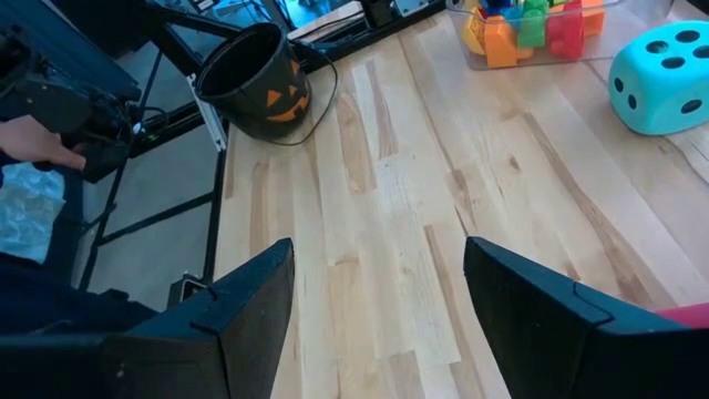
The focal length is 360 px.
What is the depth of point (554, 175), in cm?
40.9
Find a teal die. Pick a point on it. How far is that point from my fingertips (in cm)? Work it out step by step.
Where the fingertips would meet: pixel (388, 257), depth ≈ 10.9 cm
Teal die: pixel (658, 79), depth ≈ 33.6 cm
Ahead = object depth − fingertip depth = 33.6 − 10.9 = 22.7 cm
Right of the fingertips ≈ 27.8 cm
Down from the fingertips ≈ -12.9 cm
Total distance = √(ahead² + right² + down²) = √(22.7² + 27.8² + (-12.9)²) = 38.1 cm
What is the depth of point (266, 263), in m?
0.086
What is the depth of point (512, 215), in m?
0.405
